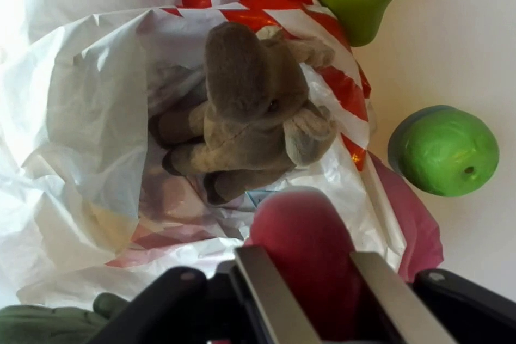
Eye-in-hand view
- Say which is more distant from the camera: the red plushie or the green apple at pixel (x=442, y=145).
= green apple
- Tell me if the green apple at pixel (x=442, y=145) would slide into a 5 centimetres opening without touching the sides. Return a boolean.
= False
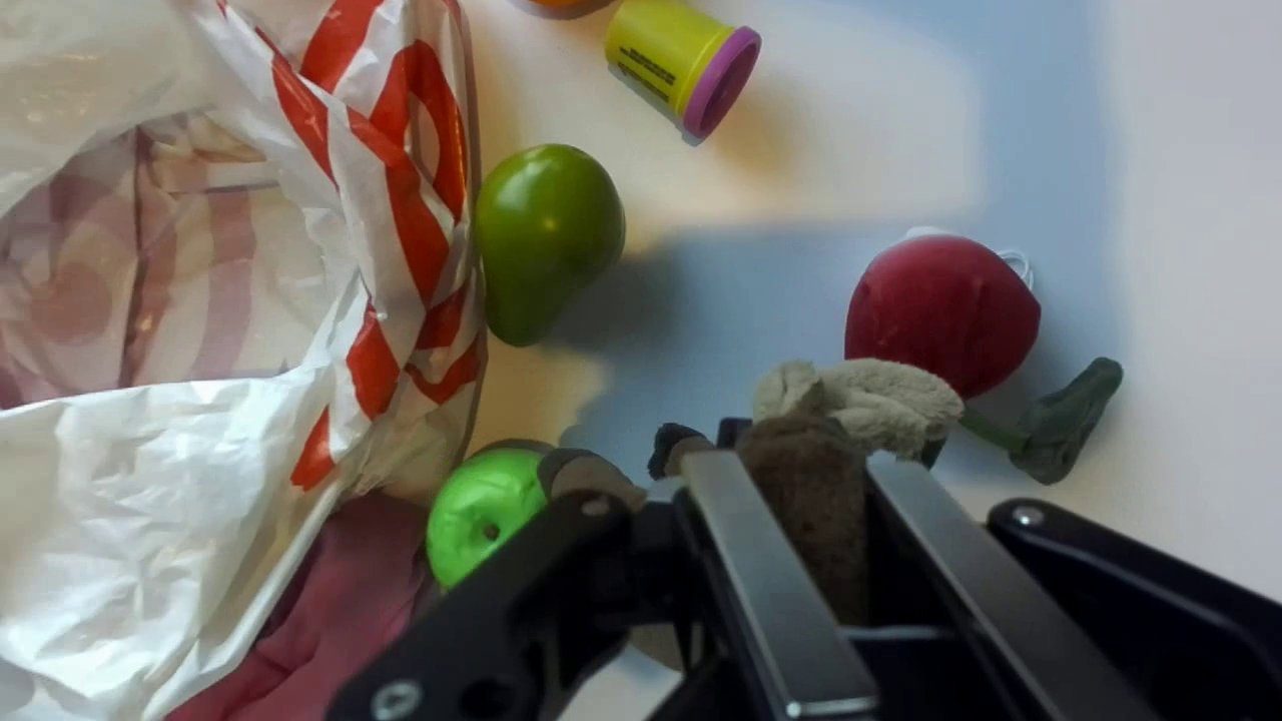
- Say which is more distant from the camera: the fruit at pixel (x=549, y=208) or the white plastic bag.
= white plastic bag
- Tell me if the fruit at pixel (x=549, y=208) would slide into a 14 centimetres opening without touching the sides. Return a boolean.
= True
